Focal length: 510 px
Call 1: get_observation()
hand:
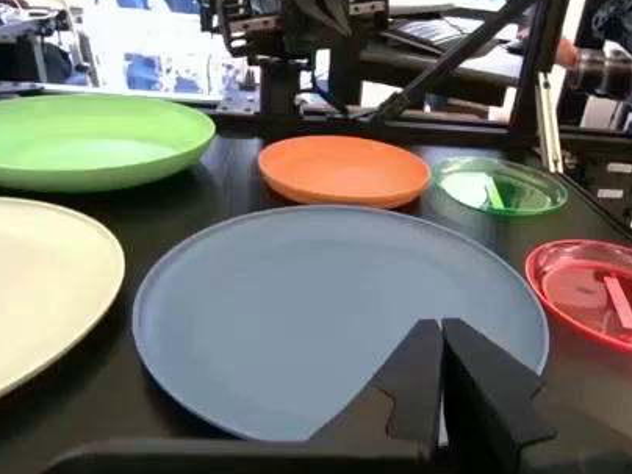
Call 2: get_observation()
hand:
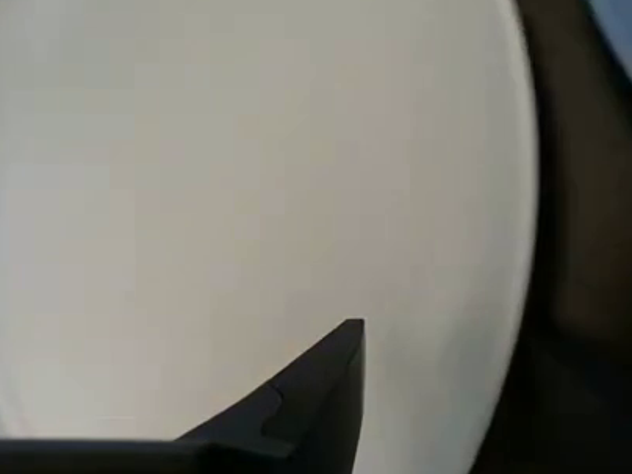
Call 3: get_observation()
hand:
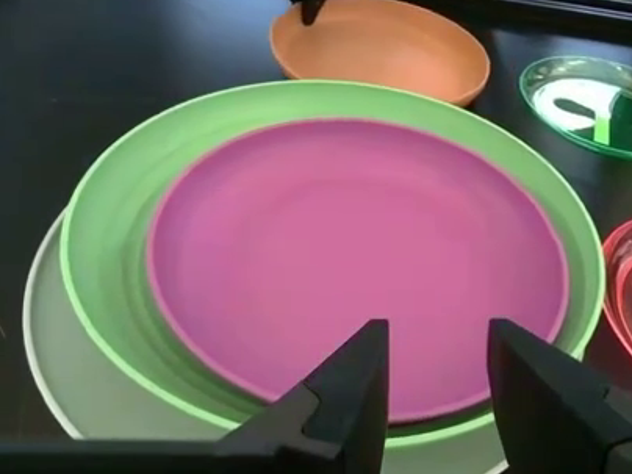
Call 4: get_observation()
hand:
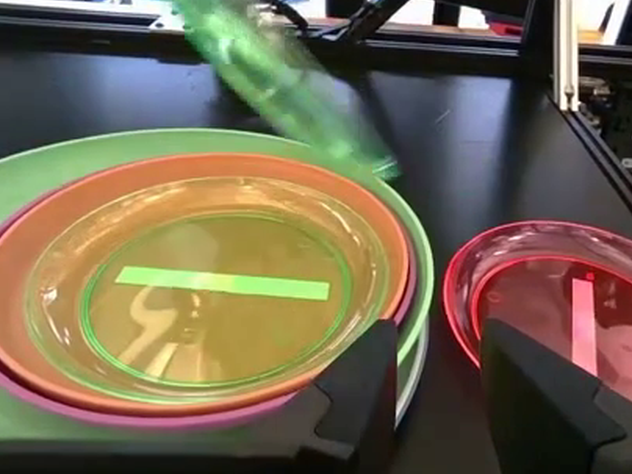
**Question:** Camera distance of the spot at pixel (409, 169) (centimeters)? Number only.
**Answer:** 39

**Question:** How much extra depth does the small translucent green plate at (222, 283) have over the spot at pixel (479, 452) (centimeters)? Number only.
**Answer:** 6

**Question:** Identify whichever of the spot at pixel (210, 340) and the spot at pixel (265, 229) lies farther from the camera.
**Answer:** spot at pixel (265, 229)

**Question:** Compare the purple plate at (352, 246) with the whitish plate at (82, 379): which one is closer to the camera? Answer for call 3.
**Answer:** whitish plate

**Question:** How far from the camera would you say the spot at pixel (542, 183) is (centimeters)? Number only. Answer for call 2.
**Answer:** 10

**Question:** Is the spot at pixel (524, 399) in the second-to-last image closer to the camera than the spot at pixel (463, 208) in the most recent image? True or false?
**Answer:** true

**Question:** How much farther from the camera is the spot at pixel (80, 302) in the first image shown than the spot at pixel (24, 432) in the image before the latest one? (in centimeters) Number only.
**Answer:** 12

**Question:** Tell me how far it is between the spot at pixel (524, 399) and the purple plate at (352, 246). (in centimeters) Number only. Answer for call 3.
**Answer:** 20

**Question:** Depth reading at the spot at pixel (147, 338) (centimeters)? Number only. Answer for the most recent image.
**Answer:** 24

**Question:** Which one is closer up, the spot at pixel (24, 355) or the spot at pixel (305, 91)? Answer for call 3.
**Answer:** spot at pixel (24, 355)

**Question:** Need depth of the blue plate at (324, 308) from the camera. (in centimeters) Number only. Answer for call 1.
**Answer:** 35

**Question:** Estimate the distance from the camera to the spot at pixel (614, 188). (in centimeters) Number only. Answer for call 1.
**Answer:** 76

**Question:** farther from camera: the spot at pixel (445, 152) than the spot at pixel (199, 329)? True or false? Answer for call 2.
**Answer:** false

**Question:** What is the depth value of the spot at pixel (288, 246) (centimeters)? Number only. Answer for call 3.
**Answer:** 28

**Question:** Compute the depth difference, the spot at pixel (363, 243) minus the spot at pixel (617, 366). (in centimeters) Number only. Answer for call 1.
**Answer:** 12

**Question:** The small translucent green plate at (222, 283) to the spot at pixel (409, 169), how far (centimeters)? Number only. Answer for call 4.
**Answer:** 19

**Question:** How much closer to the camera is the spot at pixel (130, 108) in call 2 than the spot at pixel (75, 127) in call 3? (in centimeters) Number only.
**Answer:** 20

